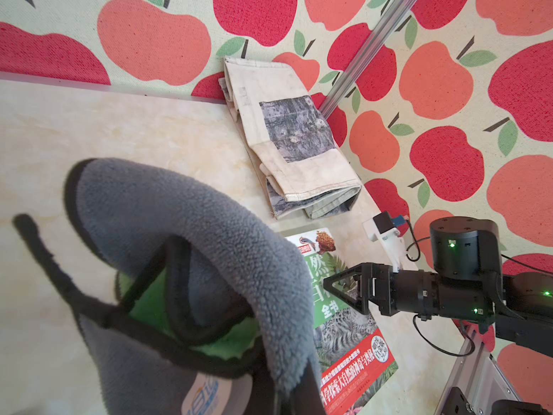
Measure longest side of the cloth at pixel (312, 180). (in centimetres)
36.3
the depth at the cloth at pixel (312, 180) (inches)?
17.7
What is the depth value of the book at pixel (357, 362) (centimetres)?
39.2
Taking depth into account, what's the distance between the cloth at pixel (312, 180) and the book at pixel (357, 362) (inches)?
11.8
